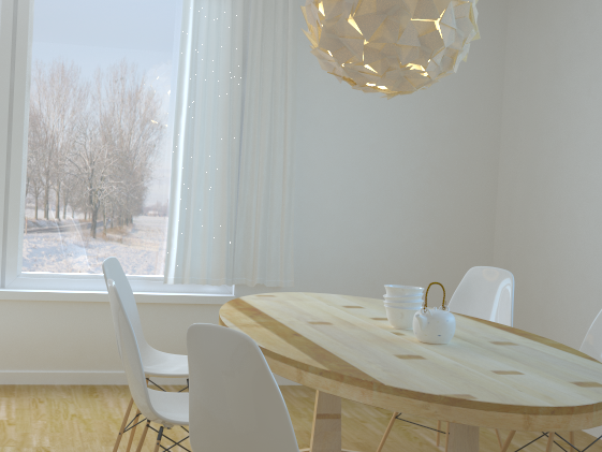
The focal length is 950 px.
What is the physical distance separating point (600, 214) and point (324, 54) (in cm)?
238

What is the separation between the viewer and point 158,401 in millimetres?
3347

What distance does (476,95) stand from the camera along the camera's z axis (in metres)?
6.13

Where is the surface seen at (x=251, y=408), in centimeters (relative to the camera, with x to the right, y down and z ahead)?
(-12, 44, 232)

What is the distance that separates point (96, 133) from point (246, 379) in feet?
11.5

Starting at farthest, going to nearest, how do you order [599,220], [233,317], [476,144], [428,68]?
[476,144], [599,220], [233,317], [428,68]

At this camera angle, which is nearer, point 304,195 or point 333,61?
point 333,61

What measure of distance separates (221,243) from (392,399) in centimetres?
306

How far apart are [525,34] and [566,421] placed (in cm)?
389

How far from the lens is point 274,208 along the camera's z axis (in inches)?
225

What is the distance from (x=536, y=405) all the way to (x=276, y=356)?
0.83 m

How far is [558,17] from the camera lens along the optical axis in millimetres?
5608

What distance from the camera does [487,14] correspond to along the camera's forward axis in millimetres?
6114

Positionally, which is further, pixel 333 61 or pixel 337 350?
pixel 333 61

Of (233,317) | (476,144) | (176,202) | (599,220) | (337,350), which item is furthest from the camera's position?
(476,144)

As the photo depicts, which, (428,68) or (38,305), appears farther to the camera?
(38,305)

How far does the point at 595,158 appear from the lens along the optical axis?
17.2ft

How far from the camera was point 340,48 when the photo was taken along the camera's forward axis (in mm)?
3331

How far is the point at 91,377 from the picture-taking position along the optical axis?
5.51 m

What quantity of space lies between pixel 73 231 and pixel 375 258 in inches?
73.6

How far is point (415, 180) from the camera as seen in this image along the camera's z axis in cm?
604

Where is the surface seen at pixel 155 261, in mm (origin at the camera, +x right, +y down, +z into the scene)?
(-880, 214, 5678)

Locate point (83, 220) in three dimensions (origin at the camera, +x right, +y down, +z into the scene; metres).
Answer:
(-1.29, -0.03, 5.54)
